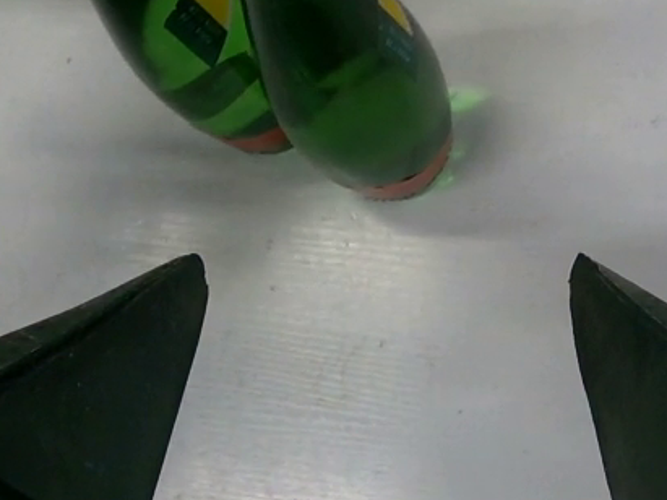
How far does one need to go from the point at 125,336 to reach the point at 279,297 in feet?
0.654

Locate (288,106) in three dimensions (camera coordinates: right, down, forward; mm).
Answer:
(-15, -48, 213)

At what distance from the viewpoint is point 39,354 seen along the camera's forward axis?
0.313ft

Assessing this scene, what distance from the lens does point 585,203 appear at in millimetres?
281

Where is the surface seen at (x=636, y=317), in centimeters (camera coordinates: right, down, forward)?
(5.0, 1.1, 10.1)

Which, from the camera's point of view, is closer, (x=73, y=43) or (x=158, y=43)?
(x=158, y=43)

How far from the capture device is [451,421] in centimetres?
28.2

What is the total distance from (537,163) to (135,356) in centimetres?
22.3

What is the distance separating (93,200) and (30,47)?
0.363 feet

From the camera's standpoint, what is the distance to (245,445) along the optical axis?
1.005ft

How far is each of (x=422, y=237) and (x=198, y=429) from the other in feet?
0.451

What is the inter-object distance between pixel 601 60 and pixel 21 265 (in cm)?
31.7

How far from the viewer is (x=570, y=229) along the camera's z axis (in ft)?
0.922

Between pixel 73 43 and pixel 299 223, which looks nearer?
pixel 299 223

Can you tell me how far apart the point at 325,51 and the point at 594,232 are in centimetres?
15.9

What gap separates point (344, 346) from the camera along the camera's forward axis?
0.302m

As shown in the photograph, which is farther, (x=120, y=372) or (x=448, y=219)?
(x=448, y=219)

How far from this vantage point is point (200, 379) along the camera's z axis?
0.318 meters

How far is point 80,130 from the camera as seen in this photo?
366mm

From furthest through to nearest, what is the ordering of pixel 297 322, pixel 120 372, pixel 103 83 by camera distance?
1. pixel 103 83
2. pixel 297 322
3. pixel 120 372

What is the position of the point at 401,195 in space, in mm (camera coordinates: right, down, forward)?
(32, -25, 294)

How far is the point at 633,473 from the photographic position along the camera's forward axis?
10.4 centimetres

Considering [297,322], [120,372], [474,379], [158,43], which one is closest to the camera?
[120,372]
